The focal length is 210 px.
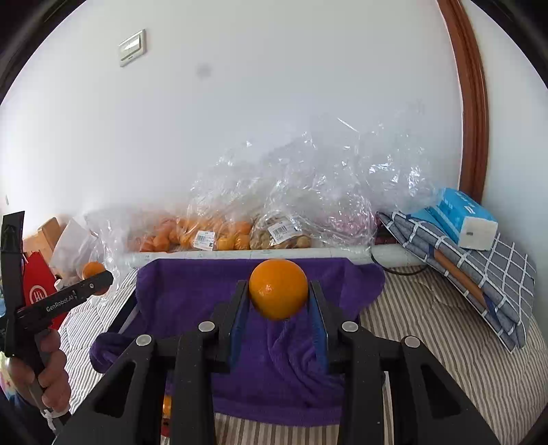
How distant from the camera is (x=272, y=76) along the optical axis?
326 mm

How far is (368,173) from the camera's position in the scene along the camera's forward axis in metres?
0.248

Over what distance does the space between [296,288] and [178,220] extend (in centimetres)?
43.5

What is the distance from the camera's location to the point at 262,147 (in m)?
0.391

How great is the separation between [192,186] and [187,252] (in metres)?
0.164

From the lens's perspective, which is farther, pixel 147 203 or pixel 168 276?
pixel 147 203

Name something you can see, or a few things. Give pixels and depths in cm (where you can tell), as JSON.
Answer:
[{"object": "folded checked cloth", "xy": [480, 274]}, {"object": "blue tissue pack", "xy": [459, 219], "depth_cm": 24.2}, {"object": "white tube", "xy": [260, 255]}, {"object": "red bag", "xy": [38, 294]}]

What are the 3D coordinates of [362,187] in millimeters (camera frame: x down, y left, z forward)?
(-63, -117, 270)

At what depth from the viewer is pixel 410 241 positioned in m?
0.266

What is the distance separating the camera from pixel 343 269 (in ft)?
0.883

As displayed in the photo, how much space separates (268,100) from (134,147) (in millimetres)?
346

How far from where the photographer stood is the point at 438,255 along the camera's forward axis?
22.5cm

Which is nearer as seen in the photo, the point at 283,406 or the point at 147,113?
the point at 283,406

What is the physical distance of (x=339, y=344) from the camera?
2.75 inches

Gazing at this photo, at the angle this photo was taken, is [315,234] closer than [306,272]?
No

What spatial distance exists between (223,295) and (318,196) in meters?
0.222

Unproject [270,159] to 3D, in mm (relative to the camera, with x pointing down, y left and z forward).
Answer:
(-141, 14, 391)

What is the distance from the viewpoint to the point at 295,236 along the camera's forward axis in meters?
0.361
